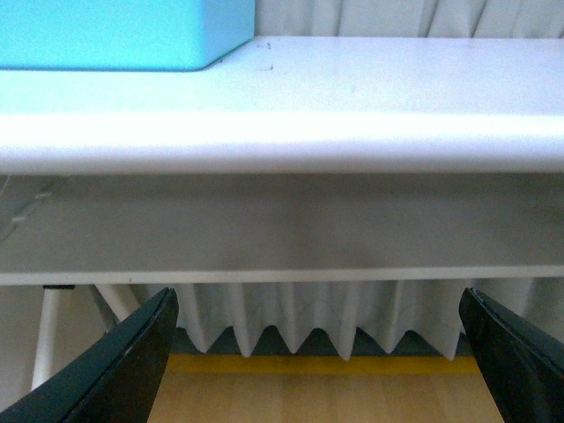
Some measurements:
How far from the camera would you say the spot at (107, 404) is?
Roughly 2.7 in
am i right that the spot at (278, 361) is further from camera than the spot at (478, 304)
Yes
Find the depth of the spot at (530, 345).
Roughly 2.9 in
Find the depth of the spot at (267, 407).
Roughly 30.9 in
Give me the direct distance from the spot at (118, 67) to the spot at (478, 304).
Roughly 11.3 in
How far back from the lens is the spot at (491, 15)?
Roughly 20.8 in
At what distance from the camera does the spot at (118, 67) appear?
Roughly 10.6 in
